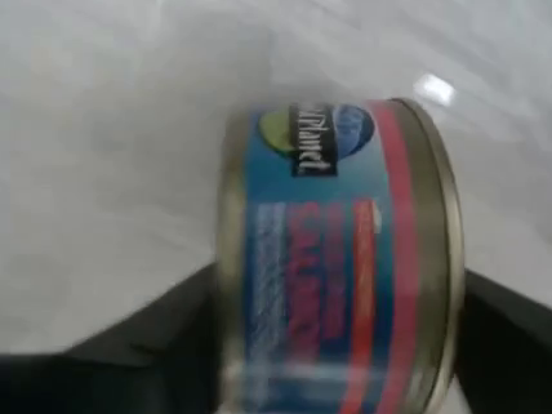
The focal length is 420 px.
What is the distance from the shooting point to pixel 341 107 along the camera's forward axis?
9.8 cm

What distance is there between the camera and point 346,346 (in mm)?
77

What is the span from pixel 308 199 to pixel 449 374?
1.75 inches

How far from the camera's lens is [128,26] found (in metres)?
0.13

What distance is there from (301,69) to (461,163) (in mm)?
72

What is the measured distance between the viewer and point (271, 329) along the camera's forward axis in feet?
0.25

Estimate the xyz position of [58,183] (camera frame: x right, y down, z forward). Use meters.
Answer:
(-0.072, -0.008, 0.142)

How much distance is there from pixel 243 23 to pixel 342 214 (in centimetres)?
8.4

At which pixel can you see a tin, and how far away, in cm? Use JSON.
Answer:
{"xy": [337, 262], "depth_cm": 7.6}

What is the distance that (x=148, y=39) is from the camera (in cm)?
13.1

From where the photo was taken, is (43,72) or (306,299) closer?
(306,299)

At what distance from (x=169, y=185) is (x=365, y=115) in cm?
7.9

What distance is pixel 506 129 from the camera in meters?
0.15

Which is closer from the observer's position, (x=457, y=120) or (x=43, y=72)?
(x=43, y=72)

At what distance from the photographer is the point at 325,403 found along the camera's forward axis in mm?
80

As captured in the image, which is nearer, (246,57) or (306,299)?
(306,299)

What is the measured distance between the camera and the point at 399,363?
78 mm

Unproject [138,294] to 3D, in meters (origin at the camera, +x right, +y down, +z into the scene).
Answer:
(-0.051, 0.033, 0.159)
